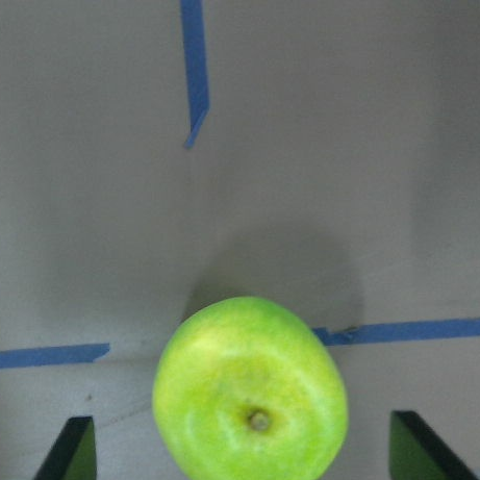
how far the green apple from gripper fingers
1) 3 centimetres
2) 6 centimetres
3) 13 centimetres

1

